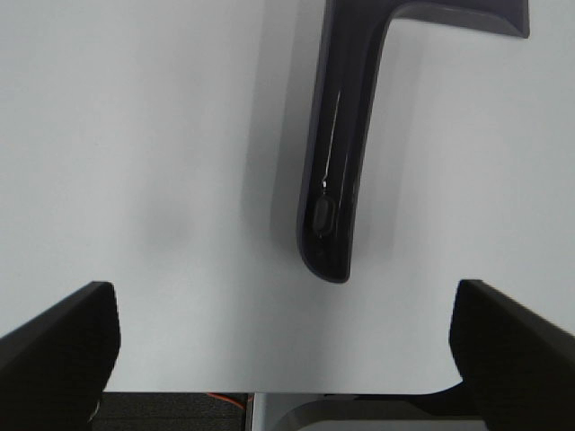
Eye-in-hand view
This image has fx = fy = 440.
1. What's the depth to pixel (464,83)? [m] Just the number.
0.253
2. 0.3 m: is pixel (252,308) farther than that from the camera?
No.
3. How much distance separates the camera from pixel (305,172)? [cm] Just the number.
23.5
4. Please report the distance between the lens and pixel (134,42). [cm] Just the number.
23.0
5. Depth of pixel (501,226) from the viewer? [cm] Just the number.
26.2
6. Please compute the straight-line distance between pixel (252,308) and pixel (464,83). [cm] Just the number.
17.4
